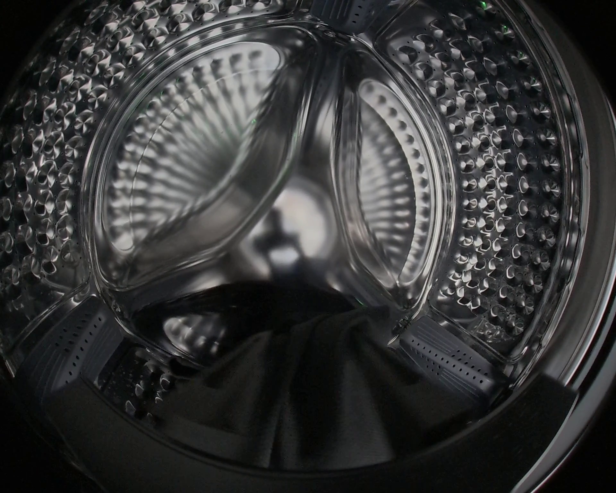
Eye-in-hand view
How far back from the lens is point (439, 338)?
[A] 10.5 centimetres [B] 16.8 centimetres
B
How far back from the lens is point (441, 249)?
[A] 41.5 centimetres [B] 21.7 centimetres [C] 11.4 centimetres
B
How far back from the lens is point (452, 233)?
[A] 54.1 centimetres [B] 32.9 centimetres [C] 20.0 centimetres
C
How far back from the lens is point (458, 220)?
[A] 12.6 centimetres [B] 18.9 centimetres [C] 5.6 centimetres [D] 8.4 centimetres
B
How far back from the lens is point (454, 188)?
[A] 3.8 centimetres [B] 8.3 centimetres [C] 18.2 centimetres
C
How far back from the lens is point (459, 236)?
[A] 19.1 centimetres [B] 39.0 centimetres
A
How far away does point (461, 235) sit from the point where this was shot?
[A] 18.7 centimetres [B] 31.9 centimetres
A
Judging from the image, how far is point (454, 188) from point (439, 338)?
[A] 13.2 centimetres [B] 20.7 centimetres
B
